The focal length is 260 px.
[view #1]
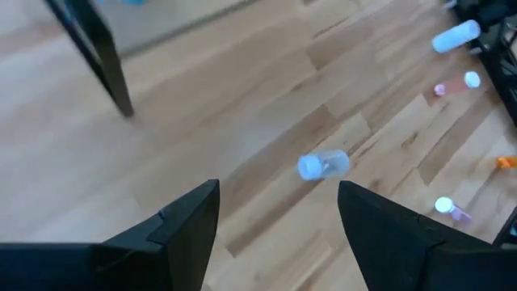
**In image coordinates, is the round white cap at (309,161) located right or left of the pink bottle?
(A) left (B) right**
A

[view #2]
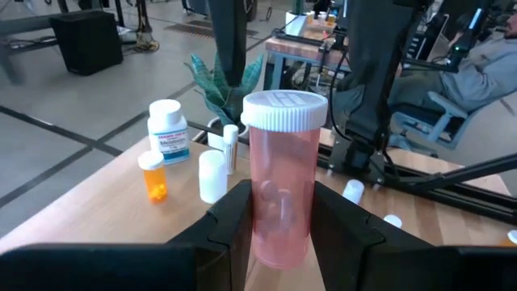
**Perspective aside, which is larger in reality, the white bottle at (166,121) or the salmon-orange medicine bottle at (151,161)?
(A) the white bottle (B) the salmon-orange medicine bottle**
A

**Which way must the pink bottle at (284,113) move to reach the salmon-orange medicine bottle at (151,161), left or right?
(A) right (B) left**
B

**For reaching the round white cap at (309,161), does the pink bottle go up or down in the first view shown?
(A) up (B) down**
A

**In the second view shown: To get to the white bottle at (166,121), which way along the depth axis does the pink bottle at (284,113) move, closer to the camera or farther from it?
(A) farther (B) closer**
A

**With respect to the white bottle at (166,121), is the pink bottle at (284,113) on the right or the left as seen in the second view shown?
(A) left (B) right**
B

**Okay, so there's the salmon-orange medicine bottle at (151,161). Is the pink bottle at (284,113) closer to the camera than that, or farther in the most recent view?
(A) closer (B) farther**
A

